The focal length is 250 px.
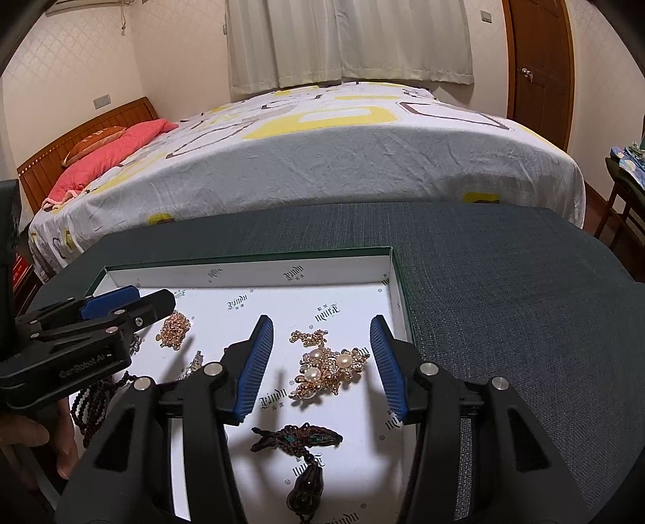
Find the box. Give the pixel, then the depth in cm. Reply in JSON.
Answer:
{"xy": [250, 260], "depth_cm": 19.3}

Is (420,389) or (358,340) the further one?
(358,340)

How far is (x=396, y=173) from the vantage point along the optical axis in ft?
1.056

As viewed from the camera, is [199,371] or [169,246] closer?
[199,371]

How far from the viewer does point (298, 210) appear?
338mm

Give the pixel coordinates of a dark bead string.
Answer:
[93,399]

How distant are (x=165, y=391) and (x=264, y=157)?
34.4 cm

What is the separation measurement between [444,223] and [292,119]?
1.122 feet

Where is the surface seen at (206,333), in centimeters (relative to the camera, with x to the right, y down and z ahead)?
(-9.3, 5.9, 18.0)

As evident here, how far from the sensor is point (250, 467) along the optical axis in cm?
10.3

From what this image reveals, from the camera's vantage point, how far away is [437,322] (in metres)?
0.170

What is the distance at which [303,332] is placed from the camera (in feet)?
0.565

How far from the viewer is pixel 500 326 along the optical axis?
15.4cm

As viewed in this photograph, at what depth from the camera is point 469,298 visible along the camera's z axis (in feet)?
0.596

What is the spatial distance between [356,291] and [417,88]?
1.476 meters

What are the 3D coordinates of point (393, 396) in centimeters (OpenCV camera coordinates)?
(2.5, 4.8, 7.5)

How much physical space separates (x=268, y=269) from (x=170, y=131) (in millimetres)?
1503

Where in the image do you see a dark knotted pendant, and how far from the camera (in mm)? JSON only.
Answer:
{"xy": [298, 437], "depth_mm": 108}

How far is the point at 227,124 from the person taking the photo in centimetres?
63.4
